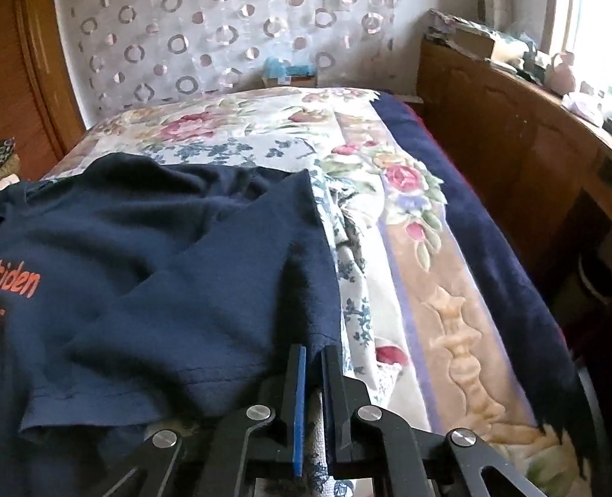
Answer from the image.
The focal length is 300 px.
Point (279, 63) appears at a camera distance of 1.62m.
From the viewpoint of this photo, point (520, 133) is 0.99m away.
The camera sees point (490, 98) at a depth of 1.13m.
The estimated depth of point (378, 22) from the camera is 1.50m.
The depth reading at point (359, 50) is 1.63m.
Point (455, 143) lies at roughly 1.49m from the camera.
